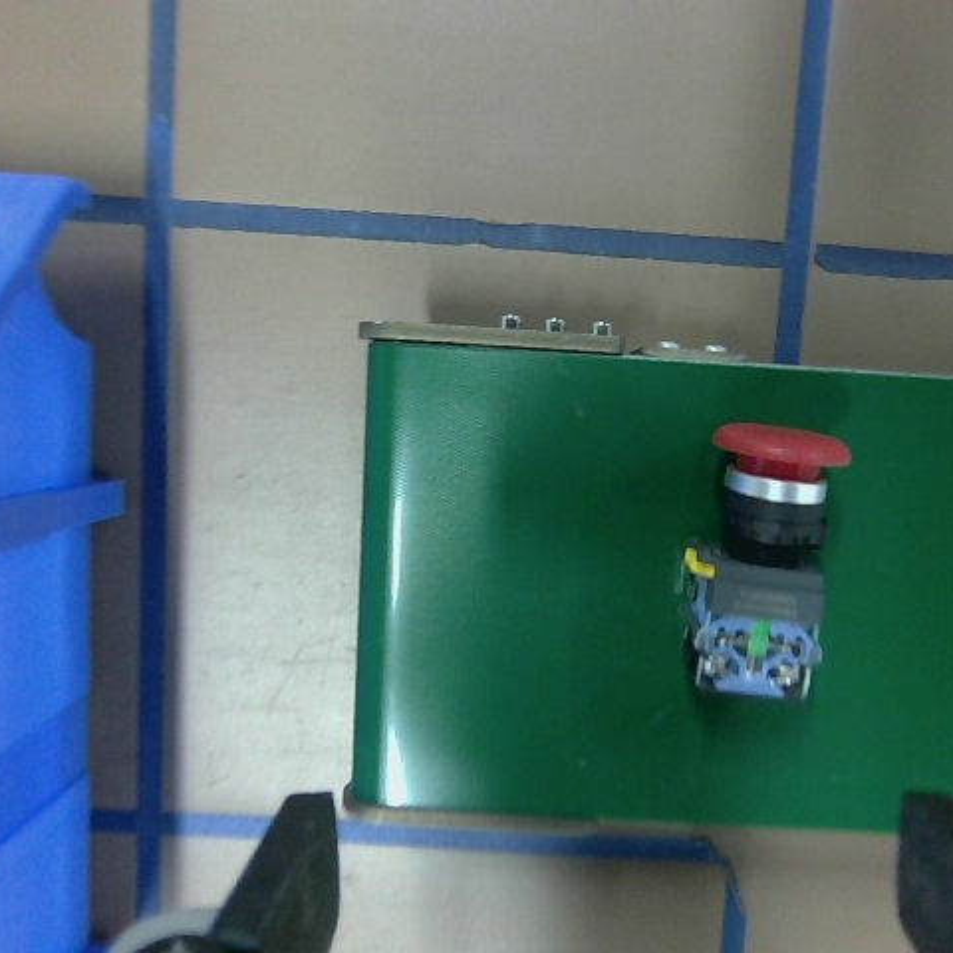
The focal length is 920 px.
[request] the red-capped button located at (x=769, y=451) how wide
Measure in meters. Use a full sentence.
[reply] To fit around the red-capped button located at (x=769, y=451), the fingers should spread 0.016 m.
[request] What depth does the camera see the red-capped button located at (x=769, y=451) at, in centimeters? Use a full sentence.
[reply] The range from the camera to the red-capped button located at (x=769, y=451) is 27.5 cm.
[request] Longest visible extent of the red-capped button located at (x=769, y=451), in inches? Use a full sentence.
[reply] Measured end to end, the red-capped button located at (x=769, y=451) is approximately 1.6 in.
